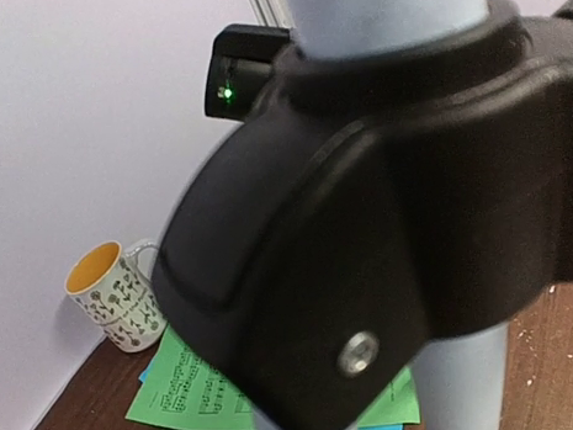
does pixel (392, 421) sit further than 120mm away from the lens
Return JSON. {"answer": true}
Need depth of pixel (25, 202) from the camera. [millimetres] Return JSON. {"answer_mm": 475}
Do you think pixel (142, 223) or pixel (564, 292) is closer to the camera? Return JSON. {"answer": "pixel (564, 292)"}
